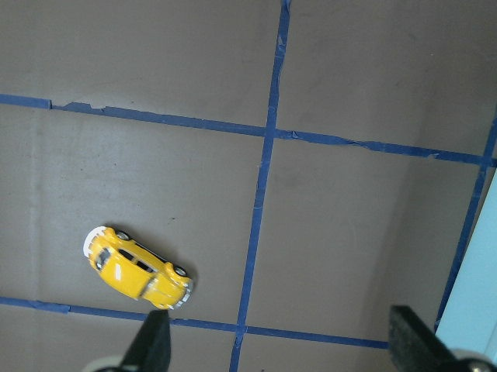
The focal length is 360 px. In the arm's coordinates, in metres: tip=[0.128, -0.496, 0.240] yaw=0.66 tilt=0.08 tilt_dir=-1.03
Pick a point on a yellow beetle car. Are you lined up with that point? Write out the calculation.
Yellow beetle car: pixel (133, 270)
Going straight down, the gripper lands at: (263, 201)
Gap right in the picture ≈ -0.144 m
Gap up in the picture ≈ -0.073 m
Picture right, in the arm's axes = (cos(yaw), sin(yaw)) = (cos(0.66), sin(0.66)) = (0.790, 0.613)
Picture up, in the arm's axes = (-sin(yaw), cos(yaw)) = (-0.613, 0.790)
Move = gap right * picture right + gap up * picture up = -0.144 * (0.790, 0.613) + (-0.073) * (-0.613, 0.790) = (-0.069, -0.146) m
Target = tip + move = (0.128, -0.496) + (-0.069, -0.146) = (0.059, -0.642) m
Length of the move = sqrt((-0.069)^2 + (-0.146)^2) = 0.161 m
Lined up (within 0.02 m)? 0.161 >= 0.02, so no
